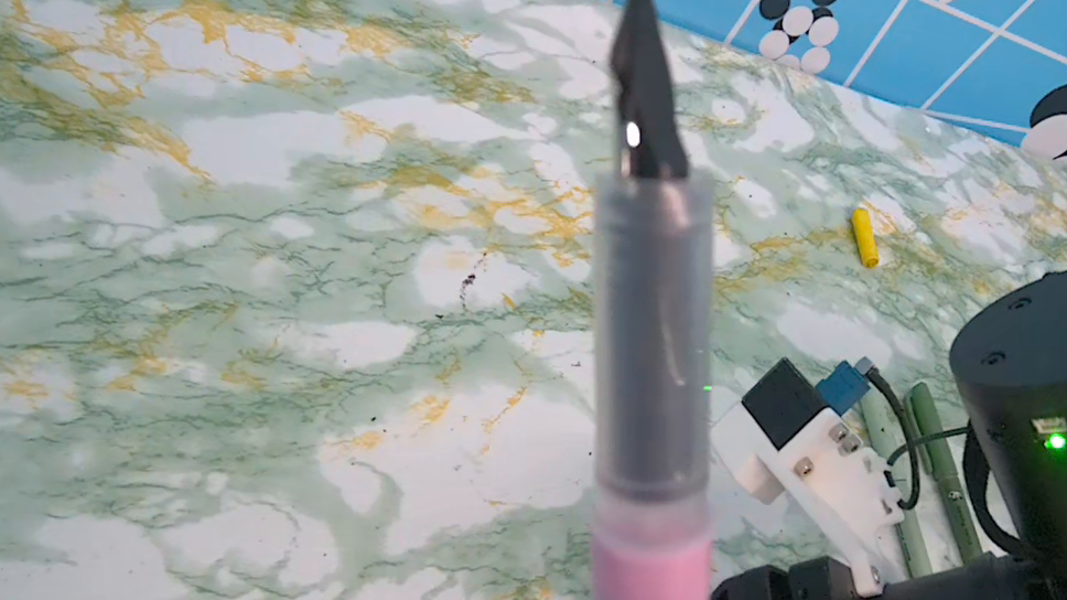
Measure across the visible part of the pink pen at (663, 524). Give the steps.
Actual span ≈ 1.1 cm
Edge pixels: (593, 524), (710, 525)
Span in pixels = √((710 − 593)² + (525 − 524)²) = 117 px
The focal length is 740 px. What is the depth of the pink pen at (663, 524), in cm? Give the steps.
Distance = focal length × actual span ÷ span in pixels = 740 × 1.1 ÷ 117 = 7.0 cm
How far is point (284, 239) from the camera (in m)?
0.347
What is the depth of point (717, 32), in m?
0.606
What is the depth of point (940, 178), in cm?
60.5
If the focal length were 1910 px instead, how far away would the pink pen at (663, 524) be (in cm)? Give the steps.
Distance = focal length × actual span ÷ span in pixels = 1910 × 1.1 ÷ 117 = 18.0 cm
